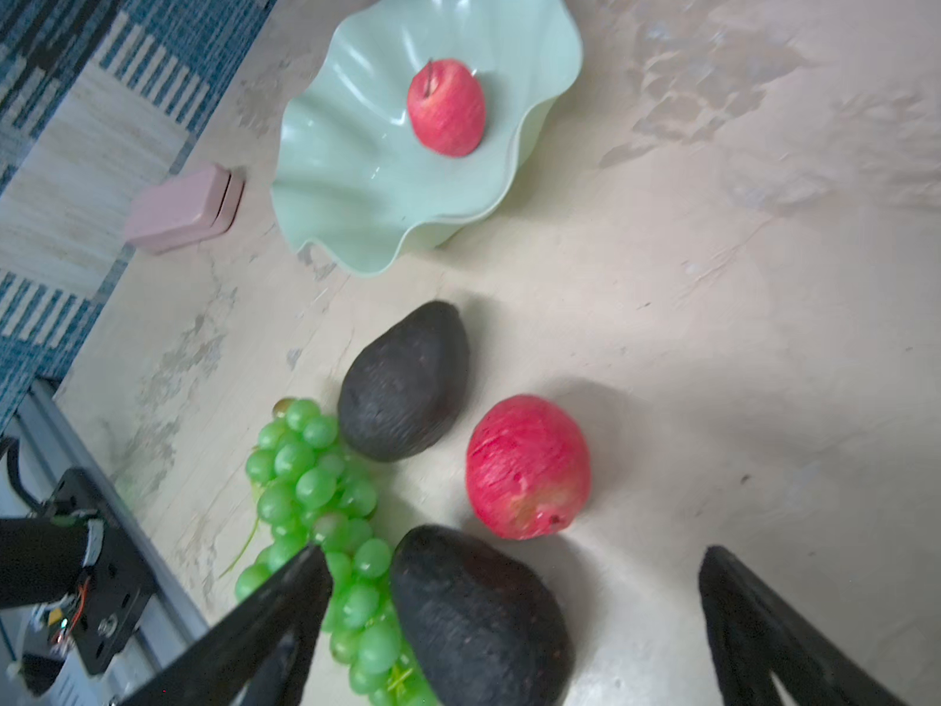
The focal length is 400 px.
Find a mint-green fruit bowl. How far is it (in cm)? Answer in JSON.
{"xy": [369, 197], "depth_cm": 31.7}
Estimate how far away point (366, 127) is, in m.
0.324
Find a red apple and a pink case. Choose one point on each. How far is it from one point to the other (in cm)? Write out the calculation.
Red apple: pixel (447, 96), depth: about 25.7 cm
Pink case: pixel (184, 212), depth: about 40.8 cm
Offset in the image plane: about 29.6 cm
Depth offset = 40.8 - 25.7 = 15.1 cm
Distance = sqrt(offset in the image plane^2 + depth offset^2) = sqrt(29.6^2 + 15.1^2) = 33.2 cm
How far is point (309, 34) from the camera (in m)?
0.479
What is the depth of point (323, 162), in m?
0.308
